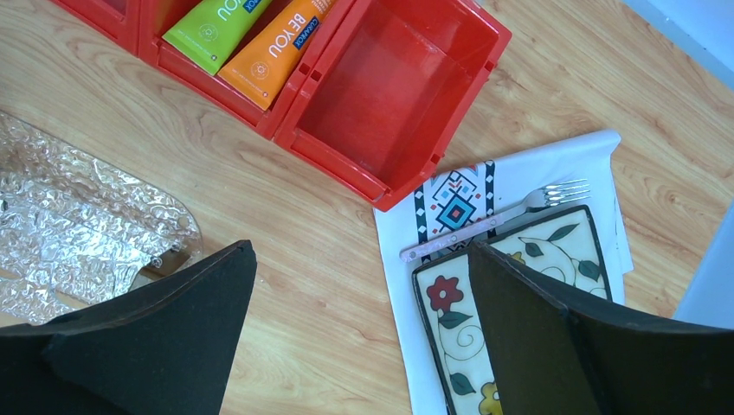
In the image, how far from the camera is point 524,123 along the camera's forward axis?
39.8 cm

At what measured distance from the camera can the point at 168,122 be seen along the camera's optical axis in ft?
1.074

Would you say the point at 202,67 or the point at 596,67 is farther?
the point at 596,67

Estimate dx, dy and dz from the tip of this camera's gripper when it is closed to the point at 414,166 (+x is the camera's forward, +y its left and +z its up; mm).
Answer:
(169, -49, 51)

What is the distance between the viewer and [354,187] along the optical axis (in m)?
0.333

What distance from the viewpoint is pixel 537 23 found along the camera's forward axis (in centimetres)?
39.1

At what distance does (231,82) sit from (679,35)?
1.650 ft

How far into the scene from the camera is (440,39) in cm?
35.3

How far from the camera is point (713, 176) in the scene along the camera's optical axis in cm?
45.7

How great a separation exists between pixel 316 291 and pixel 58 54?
0.991 feet

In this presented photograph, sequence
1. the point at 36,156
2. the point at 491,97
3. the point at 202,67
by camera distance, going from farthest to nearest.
1. the point at 491,97
2. the point at 36,156
3. the point at 202,67

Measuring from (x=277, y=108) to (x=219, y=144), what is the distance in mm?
82

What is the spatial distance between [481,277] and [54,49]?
378 mm

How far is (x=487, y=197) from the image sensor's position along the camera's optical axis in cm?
38.6

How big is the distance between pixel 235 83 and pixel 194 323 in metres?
0.243

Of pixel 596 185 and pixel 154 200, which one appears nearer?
pixel 154 200

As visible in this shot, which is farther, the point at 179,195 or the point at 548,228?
the point at 548,228

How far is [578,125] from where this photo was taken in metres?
0.412

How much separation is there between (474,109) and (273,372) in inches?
13.18

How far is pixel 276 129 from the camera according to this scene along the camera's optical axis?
305mm

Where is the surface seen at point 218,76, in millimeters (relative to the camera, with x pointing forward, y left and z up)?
(292, 114, 102)

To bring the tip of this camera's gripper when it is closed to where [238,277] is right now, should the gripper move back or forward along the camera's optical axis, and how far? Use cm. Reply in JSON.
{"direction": "back", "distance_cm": 2.0}

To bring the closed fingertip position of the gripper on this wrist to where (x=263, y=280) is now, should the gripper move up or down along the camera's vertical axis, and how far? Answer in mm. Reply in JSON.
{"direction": "down", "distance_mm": 54}

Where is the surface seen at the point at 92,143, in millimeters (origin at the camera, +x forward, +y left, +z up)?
(317, 233, 53)

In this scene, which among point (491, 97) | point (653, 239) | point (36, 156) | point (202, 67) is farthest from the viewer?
point (653, 239)

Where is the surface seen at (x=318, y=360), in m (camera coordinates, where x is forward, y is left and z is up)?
(0.375, 0.046, -0.157)

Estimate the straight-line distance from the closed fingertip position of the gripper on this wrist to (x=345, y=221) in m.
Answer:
0.219
